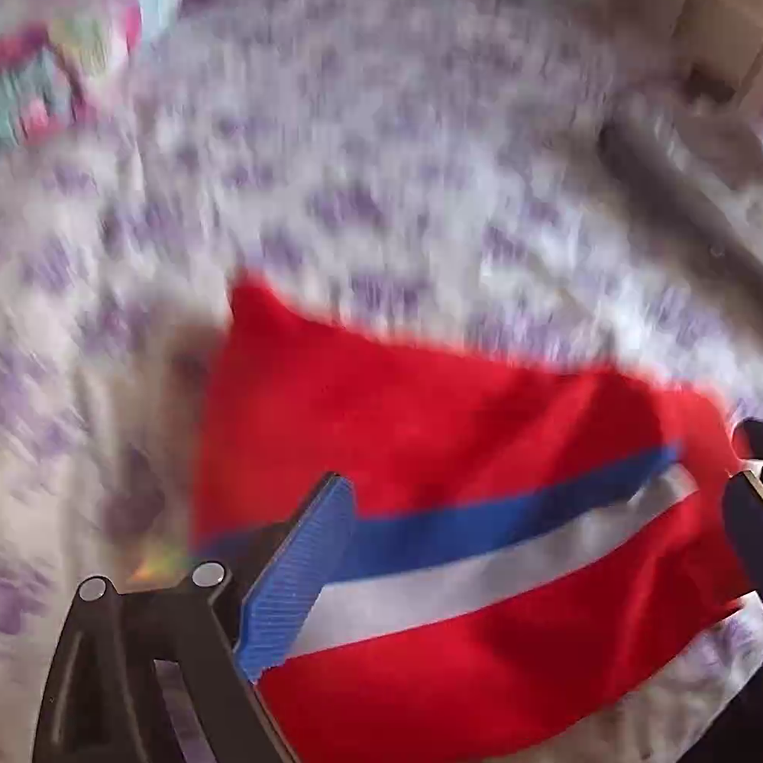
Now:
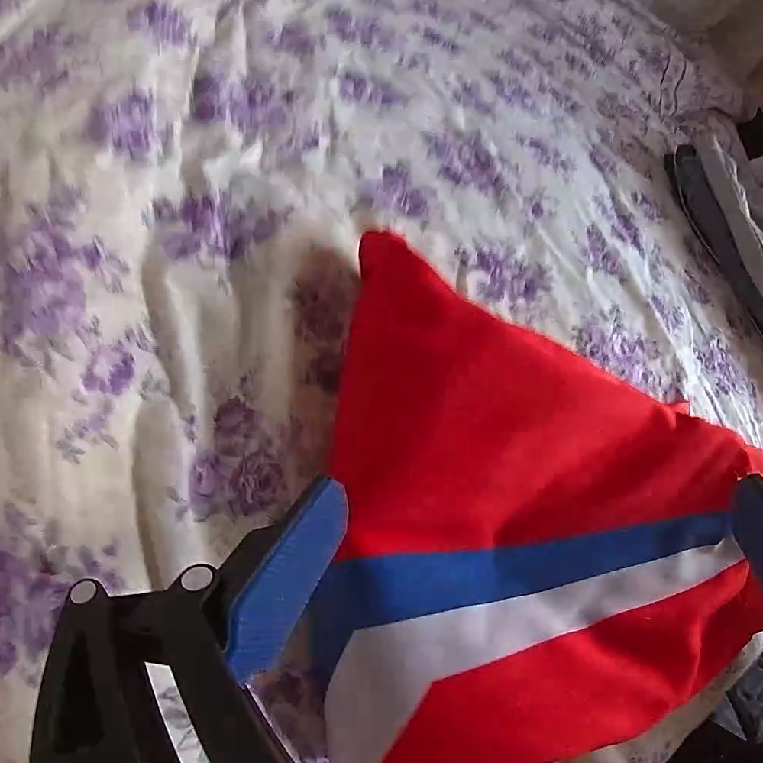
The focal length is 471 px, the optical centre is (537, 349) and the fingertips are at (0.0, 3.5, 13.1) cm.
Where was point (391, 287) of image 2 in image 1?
[242, 331]
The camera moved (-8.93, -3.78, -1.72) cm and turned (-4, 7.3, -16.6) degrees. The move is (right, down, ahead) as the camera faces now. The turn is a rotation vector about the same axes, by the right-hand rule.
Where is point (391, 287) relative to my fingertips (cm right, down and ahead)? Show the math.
Same point in image 1: (242, 331)
Lens distortion: too large to triangulate
Estimated depth ~ 18.4 cm
Right of the camera ~ -5.9 cm
Down from the camera ~ -2.5 cm
Offset = (right, down, depth) - fingertips = (-5.9, -2.5, 18.4) - (0.0, 3.5, 13.1) = (-5.9, -6.0, 5.3) cm
Between the fingers? no
